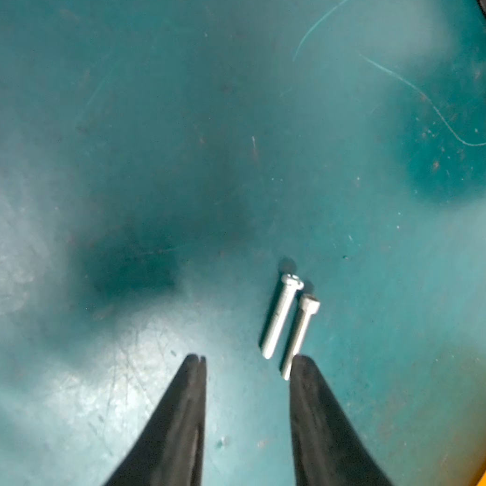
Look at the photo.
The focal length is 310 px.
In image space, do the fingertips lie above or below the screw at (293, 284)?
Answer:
Below.
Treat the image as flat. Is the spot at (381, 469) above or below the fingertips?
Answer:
Below.
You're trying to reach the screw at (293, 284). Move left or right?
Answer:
Right.
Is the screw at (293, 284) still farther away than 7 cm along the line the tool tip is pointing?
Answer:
No.
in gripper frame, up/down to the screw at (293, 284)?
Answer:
0.1 cm up.
